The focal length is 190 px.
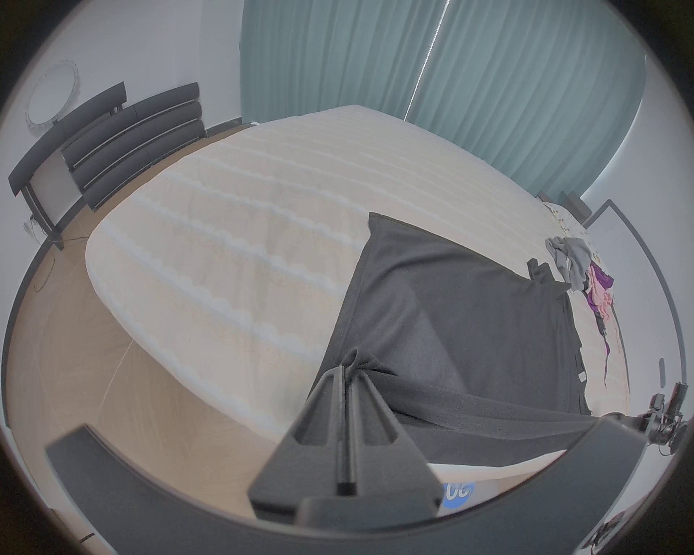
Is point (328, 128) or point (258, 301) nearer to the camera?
point (258, 301)

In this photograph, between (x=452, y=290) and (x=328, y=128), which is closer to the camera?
(x=452, y=290)

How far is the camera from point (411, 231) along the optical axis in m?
0.29

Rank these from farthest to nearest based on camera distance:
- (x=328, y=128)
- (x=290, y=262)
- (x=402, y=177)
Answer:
1. (x=328, y=128)
2. (x=402, y=177)
3. (x=290, y=262)

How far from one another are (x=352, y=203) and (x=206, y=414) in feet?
2.24

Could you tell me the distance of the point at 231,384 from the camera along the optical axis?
5.55 inches

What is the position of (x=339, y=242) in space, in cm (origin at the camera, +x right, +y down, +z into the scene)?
(-0.8, -4.8, 25.4)

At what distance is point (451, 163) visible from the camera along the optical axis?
0.61 meters

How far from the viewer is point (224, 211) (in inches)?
9.39

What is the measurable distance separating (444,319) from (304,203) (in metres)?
0.26

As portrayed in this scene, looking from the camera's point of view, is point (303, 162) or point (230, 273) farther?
point (303, 162)

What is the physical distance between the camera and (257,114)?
1.56 m

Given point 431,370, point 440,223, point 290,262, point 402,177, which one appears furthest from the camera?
point 402,177

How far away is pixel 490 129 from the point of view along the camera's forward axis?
3.065ft

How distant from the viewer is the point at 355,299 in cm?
20.7

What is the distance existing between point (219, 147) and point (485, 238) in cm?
65.9

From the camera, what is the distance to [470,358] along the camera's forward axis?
19.0 centimetres

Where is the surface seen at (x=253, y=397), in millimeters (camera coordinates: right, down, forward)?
(-83, 108, 141)

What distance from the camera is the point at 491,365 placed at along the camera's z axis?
0.620 ft

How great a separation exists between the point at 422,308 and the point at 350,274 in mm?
96

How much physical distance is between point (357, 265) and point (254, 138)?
0.47 metres

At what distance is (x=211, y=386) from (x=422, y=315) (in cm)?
23.4

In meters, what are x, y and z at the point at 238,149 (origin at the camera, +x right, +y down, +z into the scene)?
(-0.254, -0.302, 0.351)
